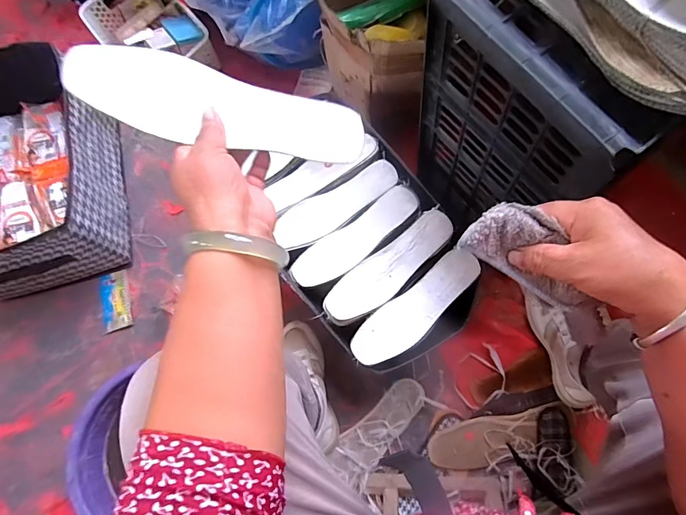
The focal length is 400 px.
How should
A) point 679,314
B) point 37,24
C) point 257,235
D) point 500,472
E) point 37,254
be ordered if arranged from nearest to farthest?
1. point 679,314
2. point 257,235
3. point 500,472
4. point 37,254
5. point 37,24

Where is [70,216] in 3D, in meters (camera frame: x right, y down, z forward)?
(-0.453, -0.068, 0.747)

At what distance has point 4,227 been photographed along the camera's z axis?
35.25 inches

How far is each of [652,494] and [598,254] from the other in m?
0.216

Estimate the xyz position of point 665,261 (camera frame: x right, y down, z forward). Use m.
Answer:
(0.205, 0.002, 0.229)

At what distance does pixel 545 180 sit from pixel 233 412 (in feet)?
1.396

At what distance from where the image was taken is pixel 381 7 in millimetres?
778

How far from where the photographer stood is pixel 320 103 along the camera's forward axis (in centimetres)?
38.5

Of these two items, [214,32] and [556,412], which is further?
[214,32]

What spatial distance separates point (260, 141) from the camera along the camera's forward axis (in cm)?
36.8

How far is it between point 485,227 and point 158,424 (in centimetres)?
25.8

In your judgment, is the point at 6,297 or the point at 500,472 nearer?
the point at 500,472

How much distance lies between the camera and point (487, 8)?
1.357 feet

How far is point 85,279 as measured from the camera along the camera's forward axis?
2.972 feet

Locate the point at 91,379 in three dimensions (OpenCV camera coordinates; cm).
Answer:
(-52.0, 26.0, 91.4)

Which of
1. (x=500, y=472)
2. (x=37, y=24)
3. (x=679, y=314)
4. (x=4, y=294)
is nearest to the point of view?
(x=679, y=314)

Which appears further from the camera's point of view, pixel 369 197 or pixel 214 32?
pixel 214 32

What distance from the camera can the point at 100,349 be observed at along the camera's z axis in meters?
0.934

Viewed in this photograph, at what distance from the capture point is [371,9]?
77.5 centimetres

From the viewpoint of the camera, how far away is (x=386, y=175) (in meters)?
0.690

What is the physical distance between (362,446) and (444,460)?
0.149m

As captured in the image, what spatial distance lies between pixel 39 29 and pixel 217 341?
1.292 meters

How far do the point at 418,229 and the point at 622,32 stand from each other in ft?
1.164
